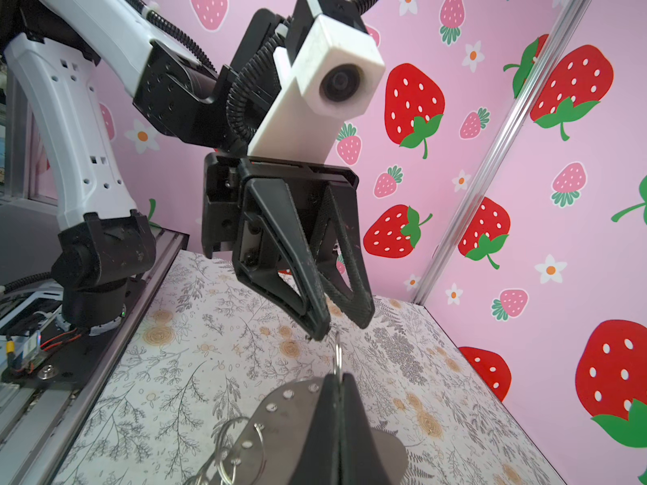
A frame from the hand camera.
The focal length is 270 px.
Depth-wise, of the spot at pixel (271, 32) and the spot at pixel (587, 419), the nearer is the spot at pixel (271, 32).
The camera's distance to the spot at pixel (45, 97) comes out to 30.5 centimeters.
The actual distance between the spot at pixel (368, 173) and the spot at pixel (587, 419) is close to 64.6 centimeters.
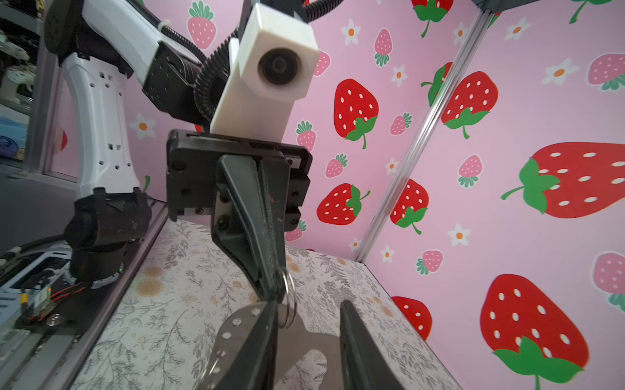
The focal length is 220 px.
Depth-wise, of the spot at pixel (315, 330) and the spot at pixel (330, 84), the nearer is the spot at pixel (315, 330).
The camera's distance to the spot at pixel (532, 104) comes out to 58.0 centimeters.
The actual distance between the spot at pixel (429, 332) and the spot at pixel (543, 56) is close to 77.8 centimeters.
